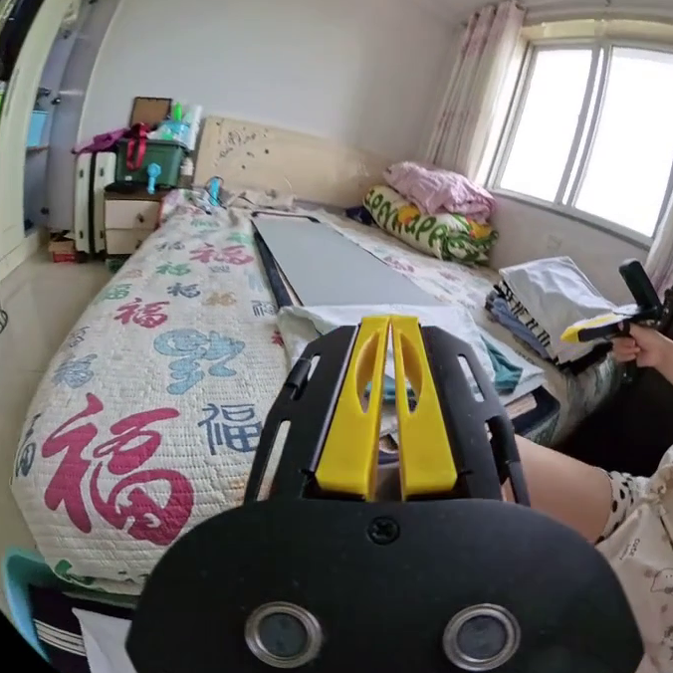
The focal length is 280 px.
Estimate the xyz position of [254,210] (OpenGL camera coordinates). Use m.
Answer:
(-0.827, 1.178, -2.497)

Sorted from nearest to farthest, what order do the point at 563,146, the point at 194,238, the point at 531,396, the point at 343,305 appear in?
the point at 531,396, the point at 343,305, the point at 194,238, the point at 563,146

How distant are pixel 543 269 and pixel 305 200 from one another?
296.3 cm

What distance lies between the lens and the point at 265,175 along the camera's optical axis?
117.36 inches

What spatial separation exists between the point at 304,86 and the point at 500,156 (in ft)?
8.587

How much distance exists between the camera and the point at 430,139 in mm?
3066

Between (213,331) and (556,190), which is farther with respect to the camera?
(556,190)

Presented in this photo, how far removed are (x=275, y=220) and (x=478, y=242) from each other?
196.3cm

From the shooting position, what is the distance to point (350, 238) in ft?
7.245

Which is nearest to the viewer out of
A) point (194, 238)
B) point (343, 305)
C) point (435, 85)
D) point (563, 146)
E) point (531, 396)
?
point (531, 396)

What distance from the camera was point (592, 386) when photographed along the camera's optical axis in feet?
2.657

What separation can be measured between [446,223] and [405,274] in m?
1.047

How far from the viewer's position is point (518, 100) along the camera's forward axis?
2143 millimetres

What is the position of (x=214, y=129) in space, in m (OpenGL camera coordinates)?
(-1.535, 2.302, -2.574)

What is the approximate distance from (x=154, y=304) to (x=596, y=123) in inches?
146.64

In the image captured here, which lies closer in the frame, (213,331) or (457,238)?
(213,331)

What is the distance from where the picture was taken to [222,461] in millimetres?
444

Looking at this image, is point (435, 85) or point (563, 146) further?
point (435, 85)

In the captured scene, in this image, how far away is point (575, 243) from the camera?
1.747 metres

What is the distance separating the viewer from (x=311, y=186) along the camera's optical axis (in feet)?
10.657

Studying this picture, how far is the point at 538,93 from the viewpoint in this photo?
191.3 cm

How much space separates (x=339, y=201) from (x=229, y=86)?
2.096 metres

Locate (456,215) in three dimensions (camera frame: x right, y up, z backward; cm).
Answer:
(111.5, 115.0, -232.6)
